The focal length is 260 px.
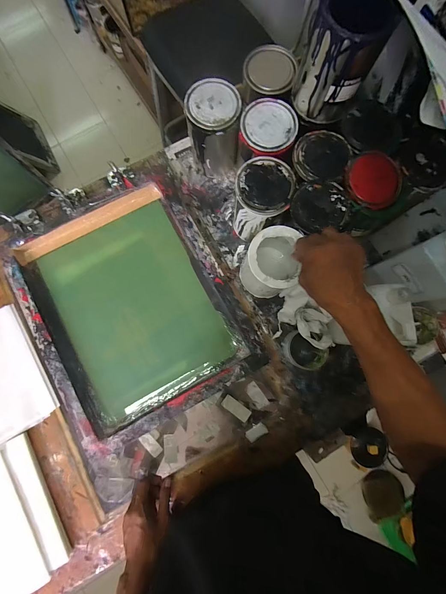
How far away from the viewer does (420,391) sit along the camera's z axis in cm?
31.7

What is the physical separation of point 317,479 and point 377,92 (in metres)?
1.502

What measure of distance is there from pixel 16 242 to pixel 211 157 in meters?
0.463

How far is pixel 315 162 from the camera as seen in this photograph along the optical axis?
47.1cm

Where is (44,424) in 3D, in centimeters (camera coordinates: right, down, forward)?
(-37.0, 26.6, 53.7)

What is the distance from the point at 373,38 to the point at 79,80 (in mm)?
1836

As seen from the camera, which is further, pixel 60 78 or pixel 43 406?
pixel 60 78

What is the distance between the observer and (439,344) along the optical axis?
0.567 m

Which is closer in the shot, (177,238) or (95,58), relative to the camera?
(177,238)

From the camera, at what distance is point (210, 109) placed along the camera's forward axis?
48.4 cm

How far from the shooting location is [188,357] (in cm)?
58.4

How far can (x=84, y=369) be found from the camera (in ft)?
1.818

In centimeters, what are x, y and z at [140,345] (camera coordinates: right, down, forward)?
(-18.2, 10.8, 57.1)

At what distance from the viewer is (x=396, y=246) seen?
21.06 inches

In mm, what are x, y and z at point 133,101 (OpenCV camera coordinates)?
(-514, -1128, 1492)

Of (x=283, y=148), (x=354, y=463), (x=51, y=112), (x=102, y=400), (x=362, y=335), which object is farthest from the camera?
(x=51, y=112)

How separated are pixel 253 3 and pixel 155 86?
0.411 m

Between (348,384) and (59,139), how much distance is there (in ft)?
6.104

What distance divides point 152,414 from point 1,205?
1.354 m

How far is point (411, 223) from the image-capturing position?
1.554 ft

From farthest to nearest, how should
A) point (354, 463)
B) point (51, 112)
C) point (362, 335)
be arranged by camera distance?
1. point (51, 112)
2. point (354, 463)
3. point (362, 335)

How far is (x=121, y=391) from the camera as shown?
550 mm

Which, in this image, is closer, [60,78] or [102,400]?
[102,400]
